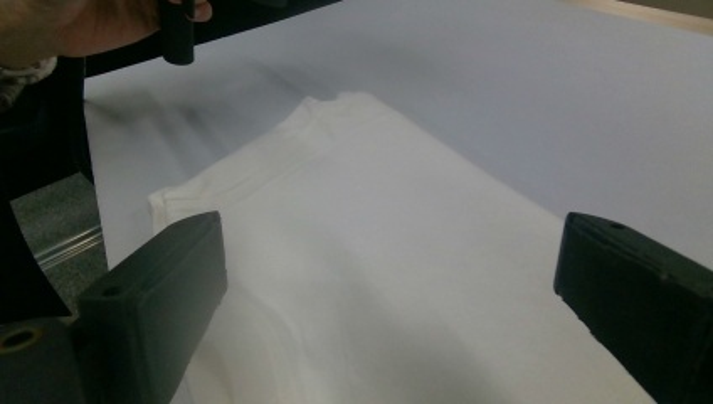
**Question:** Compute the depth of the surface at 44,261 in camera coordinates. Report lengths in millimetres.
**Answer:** Roughly 1156 mm.

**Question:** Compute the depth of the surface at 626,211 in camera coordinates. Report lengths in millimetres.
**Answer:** Roughly 195 mm.

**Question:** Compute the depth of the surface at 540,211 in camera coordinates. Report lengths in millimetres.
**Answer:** Roughly 197 mm.

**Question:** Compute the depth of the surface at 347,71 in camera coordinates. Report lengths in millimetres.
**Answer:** Roughly 345 mm.

